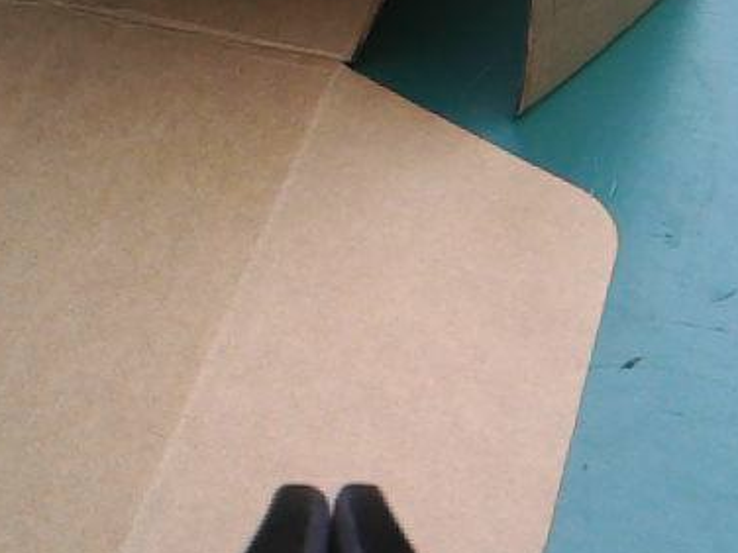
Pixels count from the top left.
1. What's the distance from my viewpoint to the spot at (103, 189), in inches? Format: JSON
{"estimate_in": 11.6}
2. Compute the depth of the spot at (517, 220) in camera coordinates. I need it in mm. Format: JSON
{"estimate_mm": 283}
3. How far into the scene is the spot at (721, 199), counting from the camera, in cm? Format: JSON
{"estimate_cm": 28.4}
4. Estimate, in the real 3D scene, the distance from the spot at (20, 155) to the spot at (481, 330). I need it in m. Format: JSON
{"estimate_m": 0.154}
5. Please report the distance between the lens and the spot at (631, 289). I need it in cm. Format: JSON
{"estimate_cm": 27.1}
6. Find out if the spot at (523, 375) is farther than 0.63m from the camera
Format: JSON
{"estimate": false}
